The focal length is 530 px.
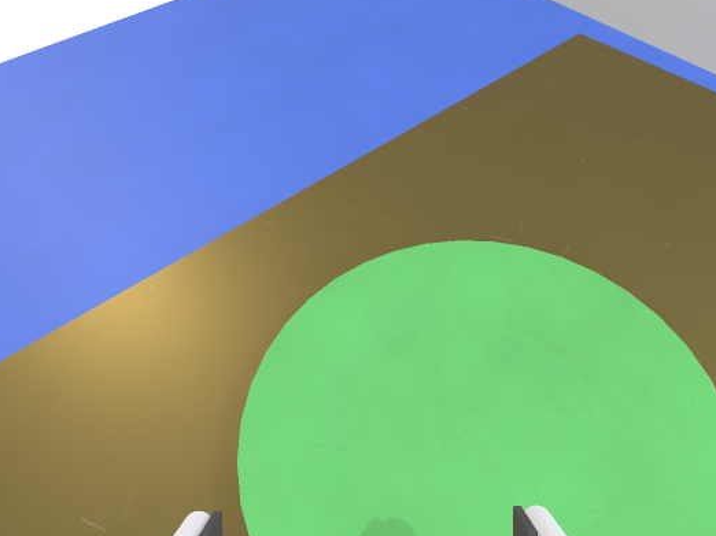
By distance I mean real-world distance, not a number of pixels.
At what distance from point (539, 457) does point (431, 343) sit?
6.3 centimetres

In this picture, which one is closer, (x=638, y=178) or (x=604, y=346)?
(x=604, y=346)

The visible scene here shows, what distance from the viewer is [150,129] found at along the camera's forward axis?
364 mm

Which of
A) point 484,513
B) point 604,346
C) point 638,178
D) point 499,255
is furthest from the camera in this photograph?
point 638,178

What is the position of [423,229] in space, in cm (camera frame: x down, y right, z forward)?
(-2.0, 3.4, 27.9)

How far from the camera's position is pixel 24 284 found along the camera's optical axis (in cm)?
28.5

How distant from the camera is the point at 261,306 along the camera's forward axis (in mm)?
258

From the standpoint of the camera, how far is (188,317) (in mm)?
258

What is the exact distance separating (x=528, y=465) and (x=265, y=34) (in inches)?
14.79

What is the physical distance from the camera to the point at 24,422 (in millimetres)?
230

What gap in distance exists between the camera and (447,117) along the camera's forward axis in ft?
1.107

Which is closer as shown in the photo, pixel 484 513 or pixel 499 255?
pixel 484 513

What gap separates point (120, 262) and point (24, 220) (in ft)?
0.258

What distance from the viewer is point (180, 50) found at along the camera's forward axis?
0.428 meters

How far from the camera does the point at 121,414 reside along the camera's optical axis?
0.749 feet

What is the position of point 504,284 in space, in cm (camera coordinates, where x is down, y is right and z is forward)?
(0.8, 6.6, 23.8)

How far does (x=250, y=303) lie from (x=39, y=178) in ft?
0.605
